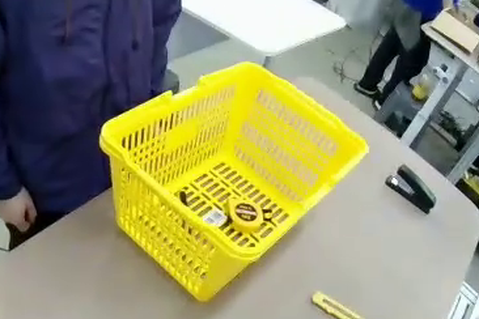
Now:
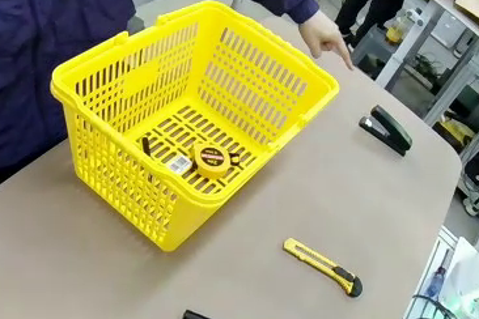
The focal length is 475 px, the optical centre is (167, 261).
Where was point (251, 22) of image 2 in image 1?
[286, 84]
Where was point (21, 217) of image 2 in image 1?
[63, 262]
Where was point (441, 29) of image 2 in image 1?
[466, 84]
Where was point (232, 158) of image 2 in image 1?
[265, 214]
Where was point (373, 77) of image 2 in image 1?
[399, 135]
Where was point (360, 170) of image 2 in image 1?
[385, 227]
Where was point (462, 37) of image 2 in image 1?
out of view
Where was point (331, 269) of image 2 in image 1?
out of view
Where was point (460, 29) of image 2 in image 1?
out of view
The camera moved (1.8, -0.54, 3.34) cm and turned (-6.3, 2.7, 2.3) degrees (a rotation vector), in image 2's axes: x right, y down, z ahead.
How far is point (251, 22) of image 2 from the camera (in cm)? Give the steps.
Match in image 1: (286, 84)
Lens distortion: too large to triangulate
Depth ≈ 67.0 cm
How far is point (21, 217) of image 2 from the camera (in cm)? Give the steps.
Match in image 1: (63, 262)
Lens distortion: too large to triangulate
Depth ≈ 64.0 cm
